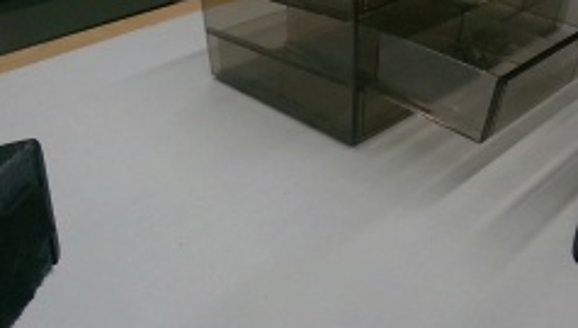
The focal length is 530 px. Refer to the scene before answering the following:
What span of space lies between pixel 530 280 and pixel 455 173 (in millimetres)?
74

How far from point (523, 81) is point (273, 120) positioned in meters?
0.15

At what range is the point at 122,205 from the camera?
0.852ft

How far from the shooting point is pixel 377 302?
0.20 metres

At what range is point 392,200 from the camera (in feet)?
0.82

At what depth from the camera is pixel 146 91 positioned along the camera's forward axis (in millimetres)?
374

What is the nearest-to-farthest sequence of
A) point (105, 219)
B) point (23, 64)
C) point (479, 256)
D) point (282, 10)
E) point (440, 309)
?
point (440, 309), point (479, 256), point (105, 219), point (282, 10), point (23, 64)

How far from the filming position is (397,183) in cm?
26.2

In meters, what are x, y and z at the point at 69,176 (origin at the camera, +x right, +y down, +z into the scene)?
(-0.120, 0.007, 0.286)

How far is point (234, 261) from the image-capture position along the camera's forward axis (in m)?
0.22

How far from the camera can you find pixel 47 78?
16.01 inches

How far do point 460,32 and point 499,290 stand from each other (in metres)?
0.17

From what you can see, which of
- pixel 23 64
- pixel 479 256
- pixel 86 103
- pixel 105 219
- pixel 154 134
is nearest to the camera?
pixel 479 256

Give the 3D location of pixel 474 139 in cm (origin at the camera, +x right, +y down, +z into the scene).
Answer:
(7.9, -1.0, 22.6)

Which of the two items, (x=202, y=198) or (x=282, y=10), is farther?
(x=282, y=10)

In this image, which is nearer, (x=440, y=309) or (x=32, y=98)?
(x=440, y=309)

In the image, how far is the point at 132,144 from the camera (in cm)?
31.0

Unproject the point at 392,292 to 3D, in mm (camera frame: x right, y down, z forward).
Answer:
(40, 50, 203)

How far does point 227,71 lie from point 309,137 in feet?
0.28

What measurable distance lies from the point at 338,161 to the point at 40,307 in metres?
0.16

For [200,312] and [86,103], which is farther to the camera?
[86,103]

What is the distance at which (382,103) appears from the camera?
0.29 metres

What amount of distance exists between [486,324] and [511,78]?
0.10 m
